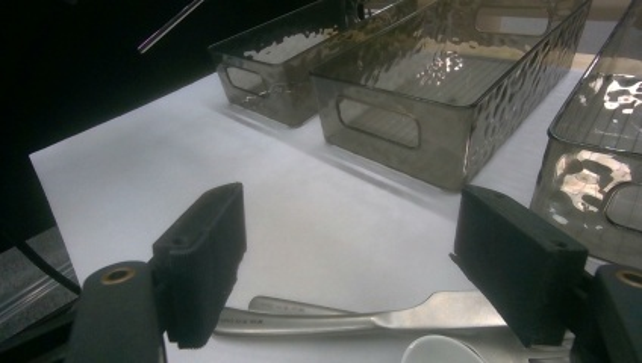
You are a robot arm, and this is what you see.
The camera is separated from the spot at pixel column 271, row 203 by 0.29 metres.
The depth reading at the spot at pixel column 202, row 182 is 0.33 metres.
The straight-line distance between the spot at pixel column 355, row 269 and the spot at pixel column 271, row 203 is 0.10 metres.
